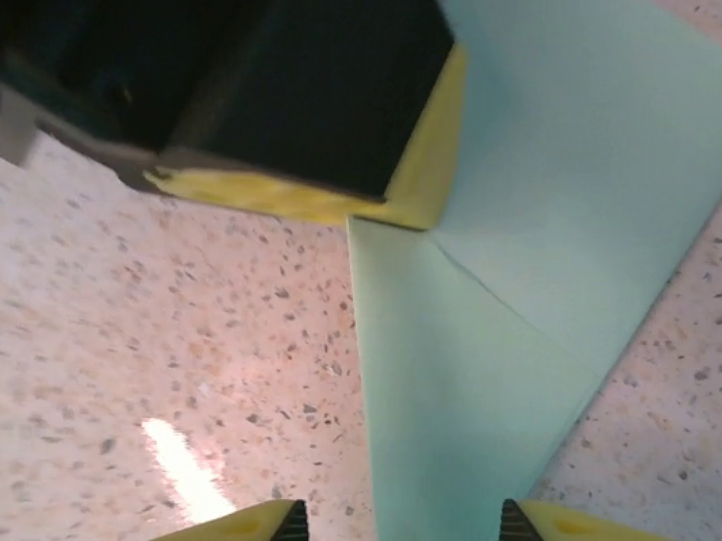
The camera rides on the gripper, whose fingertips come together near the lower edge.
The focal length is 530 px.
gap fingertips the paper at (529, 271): 0.091 m
